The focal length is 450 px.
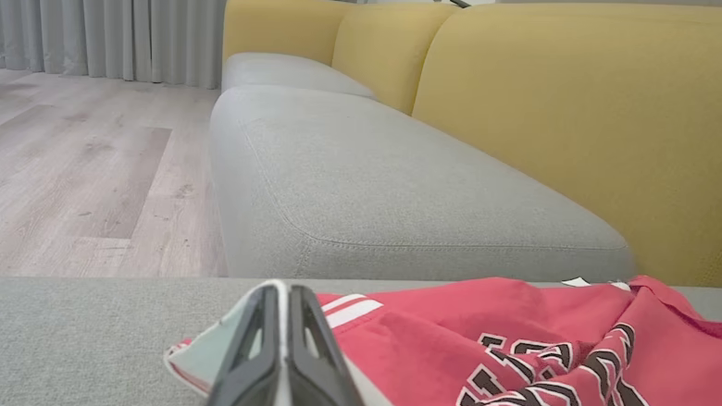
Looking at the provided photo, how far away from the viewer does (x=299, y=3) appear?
2.656m

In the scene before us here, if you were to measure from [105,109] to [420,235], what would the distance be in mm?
2276

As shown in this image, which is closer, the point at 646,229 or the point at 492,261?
the point at 492,261

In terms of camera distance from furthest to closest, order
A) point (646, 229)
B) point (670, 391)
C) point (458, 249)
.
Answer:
point (646, 229) → point (458, 249) → point (670, 391)

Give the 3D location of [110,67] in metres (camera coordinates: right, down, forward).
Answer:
(-1.791, -0.994, 3.122)

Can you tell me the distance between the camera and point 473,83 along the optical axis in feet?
4.312

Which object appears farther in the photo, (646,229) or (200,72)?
(200,72)

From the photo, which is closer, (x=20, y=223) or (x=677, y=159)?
(x=677, y=159)

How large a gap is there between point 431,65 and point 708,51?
89.0cm

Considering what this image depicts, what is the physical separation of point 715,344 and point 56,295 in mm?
479

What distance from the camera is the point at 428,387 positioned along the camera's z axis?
217 mm

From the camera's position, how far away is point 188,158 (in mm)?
1765

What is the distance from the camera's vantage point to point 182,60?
327.2 cm

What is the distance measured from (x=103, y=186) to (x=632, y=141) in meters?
1.370

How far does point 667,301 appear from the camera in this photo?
16.30 inches

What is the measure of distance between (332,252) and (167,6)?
10.627ft

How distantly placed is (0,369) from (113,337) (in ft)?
0.202

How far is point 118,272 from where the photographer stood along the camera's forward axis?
3.067 ft

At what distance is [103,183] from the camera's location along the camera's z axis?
1.374 meters

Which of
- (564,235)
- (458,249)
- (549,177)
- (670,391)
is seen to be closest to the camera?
(670,391)

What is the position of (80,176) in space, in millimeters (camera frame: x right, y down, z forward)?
(-930, -100, 1396)

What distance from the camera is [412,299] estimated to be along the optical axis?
0.300 meters

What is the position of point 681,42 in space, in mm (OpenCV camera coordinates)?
(481, -240, 794)
